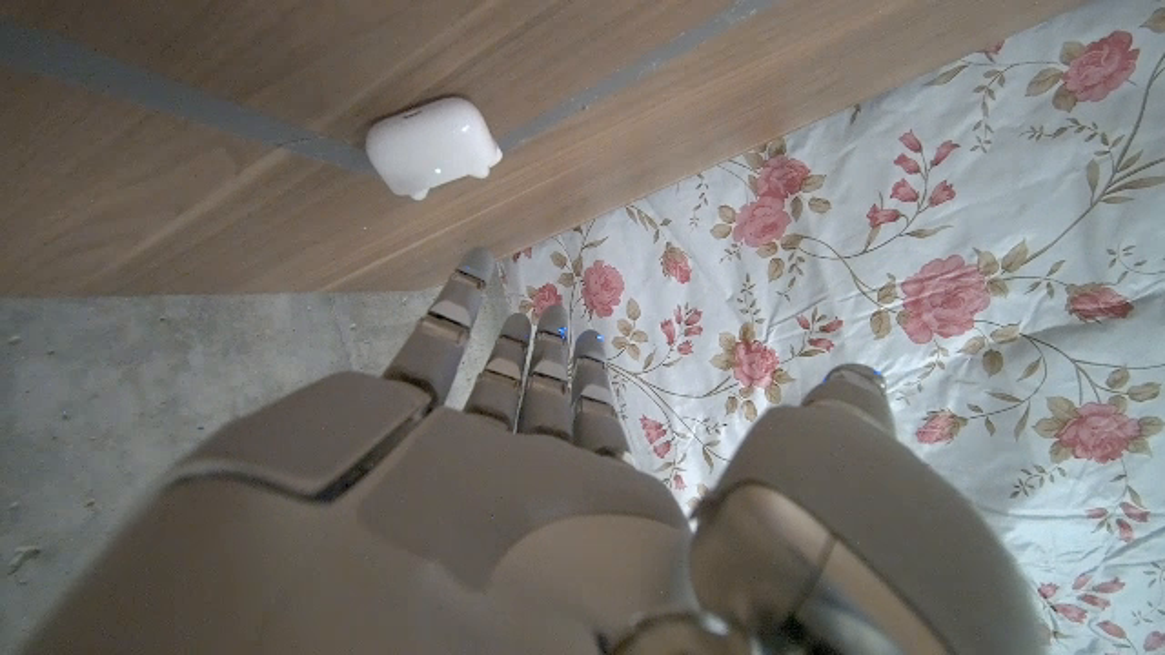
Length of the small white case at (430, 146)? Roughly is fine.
6 cm.
